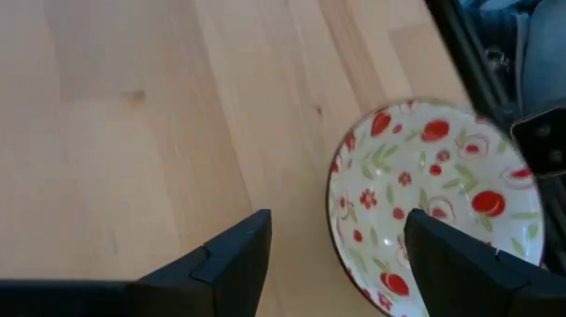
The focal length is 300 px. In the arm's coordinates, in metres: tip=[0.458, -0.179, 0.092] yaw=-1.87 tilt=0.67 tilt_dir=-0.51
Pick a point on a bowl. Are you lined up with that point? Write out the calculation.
Bowl: pixel (426, 158)
Going straight down, the gripper lands at: (296, 241)
Gap right in the picture ≈ 0.080 m
Gap up in the picture ≈ 0.051 m
Picture right, in the arm's axes = (cos(yaw), sin(yaw)) = (cos(-1.87), sin(-1.87)) = (-0.295, -0.956)
Picture up, in the arm's axes = (-sin(yaw), cos(yaw)) = (0.956, -0.295)
Move = gap right × picture right + gap up × picture up = 0.080 × (-0.295, -0.956) + 0.051 × (0.956, -0.295) = (0.025, -0.092) m
New position = tip + move = (0.458, -0.179) + (0.025, -0.092) = (0.483, -0.271) m
Length of the move = √(0.025² + (-0.092)²) = 0.095 m
Lined up (within 0.02 m)? 0.095 ≥ 0.02, so no
